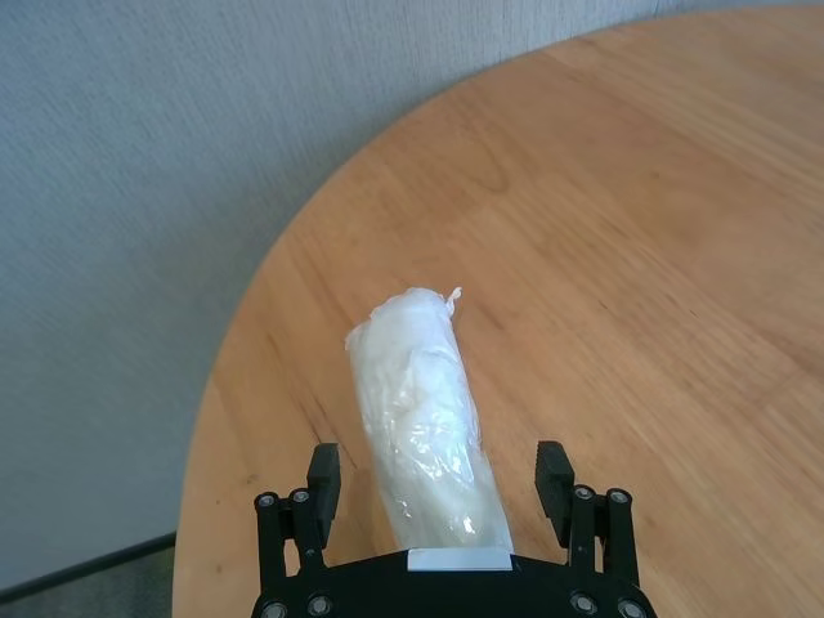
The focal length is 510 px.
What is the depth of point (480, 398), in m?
0.231
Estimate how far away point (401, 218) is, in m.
0.302
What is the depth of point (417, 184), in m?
0.316
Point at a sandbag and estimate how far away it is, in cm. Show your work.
Position in the image: (419, 401)
Edge pixels: (367, 438), (476, 416)
Size in the image = √((476 - 367)² + (438 - 416)²) = 111 px
Physical size ≈ 4.2 cm
Distance = focal length × physical size / size in the image = 510 × 4.2 / 111 = 19.3 cm
